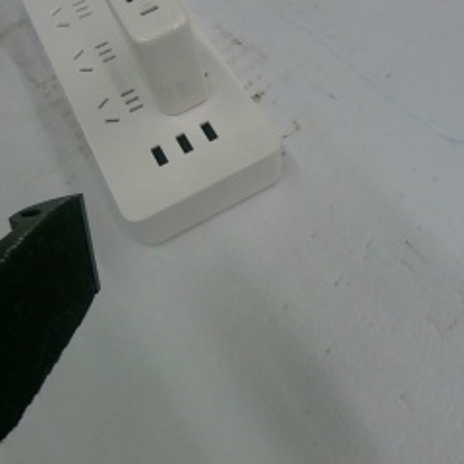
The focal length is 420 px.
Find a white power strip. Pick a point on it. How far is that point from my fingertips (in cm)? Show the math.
Where the fingertips would meet: pixel (295, 256), depth ≈ 11.2 cm
White power strip: pixel (182, 136), depth ≈ 21.5 cm
Ahead = object depth − fingertip depth = 21.5 − 11.2 = 10.3 cm
Right of the fingertips ≈ -5.0 cm
Down from the fingertips ≈ -5.5 cm
Distance = √(ahead² + right² + down²) = √(10.3² + (-5.0)² + (-5.5)²) = 12.7 cm
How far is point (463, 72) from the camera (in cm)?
26.1
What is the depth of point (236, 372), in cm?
19.7
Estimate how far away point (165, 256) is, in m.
0.222
